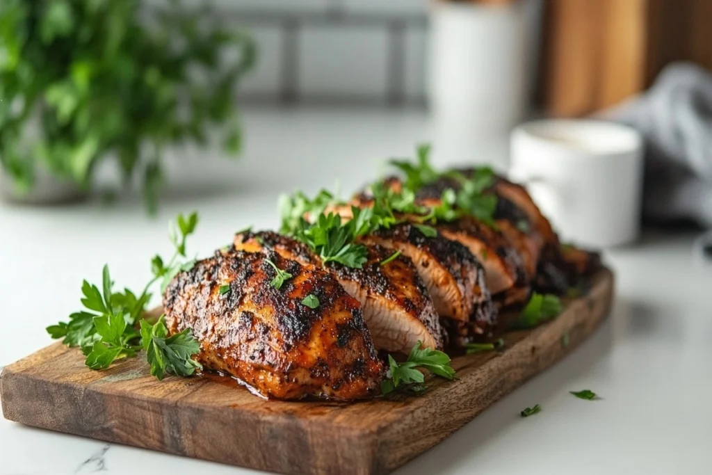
Question: Camera distance of the white cup near column 583, row 178 (mm)?
Answer: approximately 1063 mm

Question: Would you say point column 424, row 57 or point column 347, row 240 is farther from the camera?
Answer: point column 424, row 57

Question: farther from camera: point column 464, row 155 than point column 245, row 353?
Answer: yes

Question: Estimate how far the white cup near column 583, row 178 lies from point column 424, row 57 in the physical scene. [mm]
Answer: approximately 425 mm

